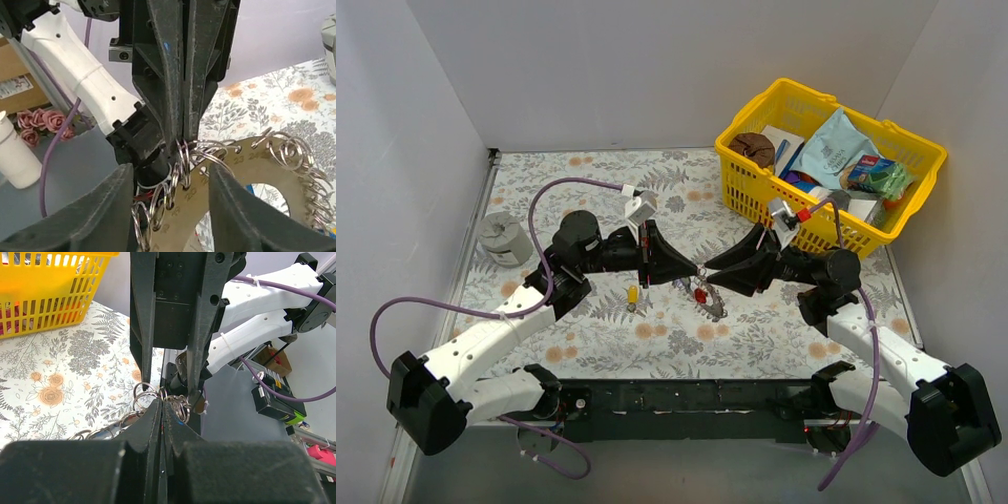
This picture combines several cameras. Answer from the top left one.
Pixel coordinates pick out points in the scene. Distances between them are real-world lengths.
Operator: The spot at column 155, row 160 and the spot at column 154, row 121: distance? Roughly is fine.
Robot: 6 centimeters
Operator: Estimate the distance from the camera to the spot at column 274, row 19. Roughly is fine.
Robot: 76 centimeters
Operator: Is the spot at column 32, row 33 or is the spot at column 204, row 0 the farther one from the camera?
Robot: The spot at column 32, row 33
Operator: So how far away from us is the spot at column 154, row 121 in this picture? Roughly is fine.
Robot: 54 centimeters
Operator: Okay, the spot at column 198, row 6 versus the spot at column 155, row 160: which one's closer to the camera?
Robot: The spot at column 198, row 6
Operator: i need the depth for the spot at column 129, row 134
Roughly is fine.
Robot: 52 centimeters
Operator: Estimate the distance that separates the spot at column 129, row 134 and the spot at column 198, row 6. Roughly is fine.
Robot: 37 centimeters
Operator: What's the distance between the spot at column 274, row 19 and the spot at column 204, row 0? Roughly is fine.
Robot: 65 centimeters
